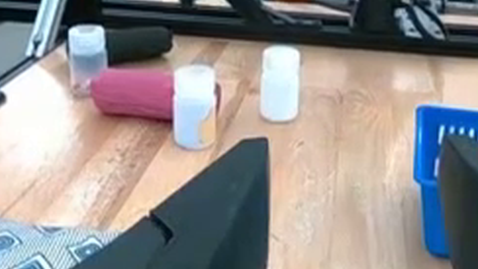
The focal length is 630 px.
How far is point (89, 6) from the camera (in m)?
0.794
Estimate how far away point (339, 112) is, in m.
0.587
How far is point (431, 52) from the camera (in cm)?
75.2
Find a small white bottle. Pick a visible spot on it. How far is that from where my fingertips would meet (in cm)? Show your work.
Where the fingertips would meet: pixel (356, 161), depth ~ 10.9 cm
Small white bottle: pixel (194, 120), depth ~ 49.7 cm
Forward = object depth - fingertip depth = 49.7 - 10.9 = 38.8 cm
Right of the fingertips ~ -9.0 cm
Down from the fingertips ~ 3.5 cm
Distance = sqrt(forward**2 + right**2 + down**2) = sqrt(38.8**2 + (-9.0)**2 + 3.5**2) = 40.0 cm
